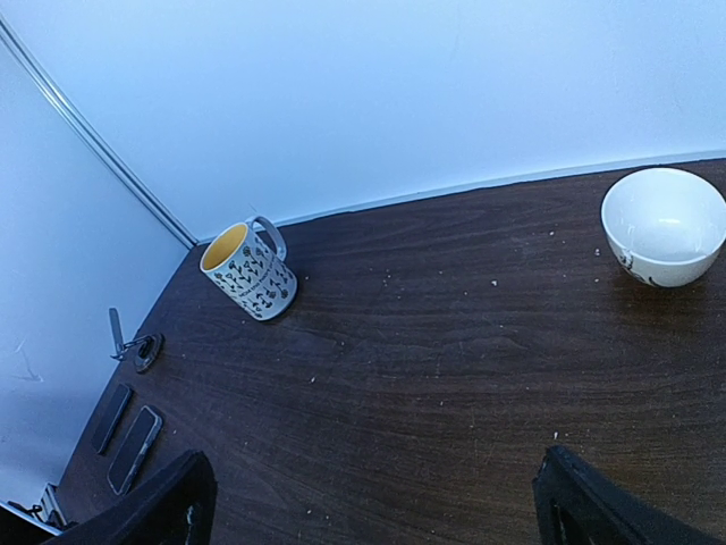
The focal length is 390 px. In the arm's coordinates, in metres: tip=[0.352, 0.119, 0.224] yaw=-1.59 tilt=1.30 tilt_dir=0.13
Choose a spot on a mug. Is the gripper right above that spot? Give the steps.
Mug: at (238, 261)
Where the gripper would land: (512, 542)
Error right in the picture ≈ -0.237 m
Error up in the picture ≈ 0.322 m
Picture right, in the arm's axes = (cos(yaw), sin(yaw)) = (cos(-1.59), sin(-1.59)) = (-0.019, -1.000)
Picture up, in the arm's axes = (-sin(yaw), cos(yaw)) = (1.000, -0.019)
Move = error right · picture right + error up · picture up = -0.237 · (-0.019, -1.000) + 0.322 · (1.000, -0.019) = (0.327, 0.231) m
New position = tip + move = (0.352, 0.119) + (0.327, 0.231) = (0.679, 0.350) m
Distance to move = √(0.327² + 0.231²) = 0.400 m
Lined up (within 0.02 m)? 0.400 ≥ 0.02, so no
